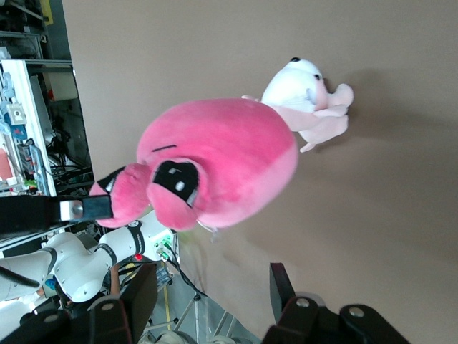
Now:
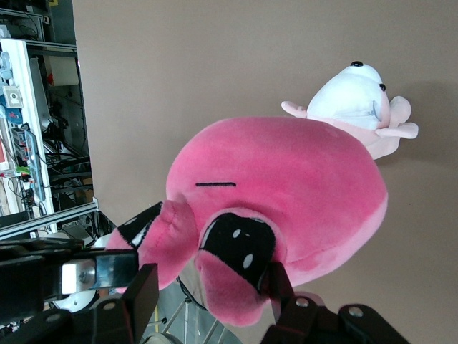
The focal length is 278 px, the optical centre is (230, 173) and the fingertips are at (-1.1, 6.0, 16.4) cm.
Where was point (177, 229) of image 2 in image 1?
[136, 179]
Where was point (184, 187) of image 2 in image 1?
[145, 154]
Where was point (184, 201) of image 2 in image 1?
[145, 163]
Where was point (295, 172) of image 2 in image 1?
[217, 132]
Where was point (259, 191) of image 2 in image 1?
[191, 147]
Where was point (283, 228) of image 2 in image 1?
[207, 168]
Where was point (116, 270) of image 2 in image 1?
[97, 207]
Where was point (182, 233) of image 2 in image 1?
[140, 181]
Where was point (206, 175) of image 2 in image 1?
[158, 143]
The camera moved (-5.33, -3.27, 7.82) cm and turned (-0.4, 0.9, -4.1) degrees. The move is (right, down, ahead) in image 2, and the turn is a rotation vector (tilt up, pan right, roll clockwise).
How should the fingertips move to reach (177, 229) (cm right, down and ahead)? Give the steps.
Match in image 1: (136, 179)
Lens distortion: small
Without the rotation = (136, 179) rotated by (0.4, -0.9, 4.1) degrees = (131, 170)
Shift in y = 170 - 229 = -59 px
Pixels from centre = 170 - 173 = -3 px
Depth = (focal length × move down - pixels from centre × move ahead) / shift = (278 × (-3.27) - (-3) × 7.82) / (-59) = (-909.06 - (-23.46)) / (-59) = -885.6 / (-59) = 15.0 cm
Right of the camera = (x - centre x) × depth / focal length = (177 - 230) × 15.0 / 278 = -2.9 cm
Down from the camera = (y - centre y) × depth / focal length = (229 - 173) × 15.0 / 278 = 3.0 cm
Offset = (right, down, depth) - fingertips = (-2.9, 3.0, 15.0) - (-1.1, 6.0, 16.4) = (-1.8, -3.0, -1.4) cm
Between the fingers? no
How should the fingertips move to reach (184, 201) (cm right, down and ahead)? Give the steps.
Match in image 1: (145, 163)
Lens distortion: small
Without the rotation = (145, 163) rotated by (0.4, -0.9, 4.1) degrees = (141, 155)
Shift in y = 155 - 201 = -46 px
Pixels from centre = 155 - 173 = -18 px
Depth = (focal length × move down - pixels from centre × move ahead) / shift = (278 × (-3.27) - (-18) × 7.82) / (-46) = (-909.06 - (-140.76)) / (-46) = -768.3 / (-46) = 16.7 cm
Right of the camera = (x - centre x) × depth / focal length = (184 - 230) × 16.7 / 278 = -2.8 cm
Down from the camera = (y - centre y) × depth / focal length = (201 - 173) × 16.7 / 278 = 1.7 cm
Offset = (right, down, depth) - fingertips = (-2.8, 1.7, 16.7) - (-1.1, 6.0, 16.4) = (-1.7, -4.3, 0.3) cm
Between the fingers? no
